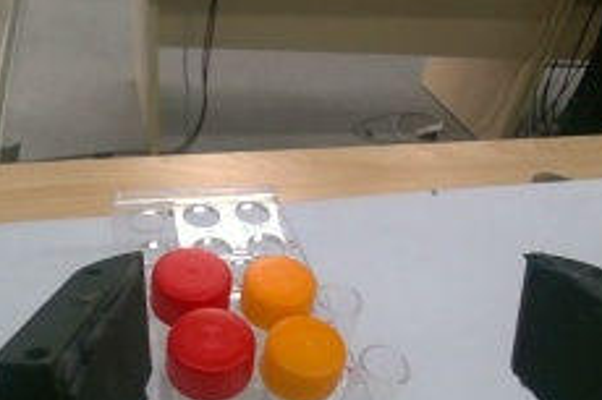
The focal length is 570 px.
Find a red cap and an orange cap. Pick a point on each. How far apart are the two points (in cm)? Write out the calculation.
Red cap: at (210, 341), depth: about 13.2 cm
Orange cap: at (304, 351), depth: about 14.0 cm
Offset in the image plane: about 2.3 cm
Depth offset = 14.0 - 13.2 = 0.8 cm
Distance = sqrt(offset in the image plane^2 + depth offset^2) = sqrt(2.3^2 + 0.8^2) = 2.4 cm
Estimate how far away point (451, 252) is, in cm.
37.9
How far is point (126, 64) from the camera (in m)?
2.111
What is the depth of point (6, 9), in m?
2.355
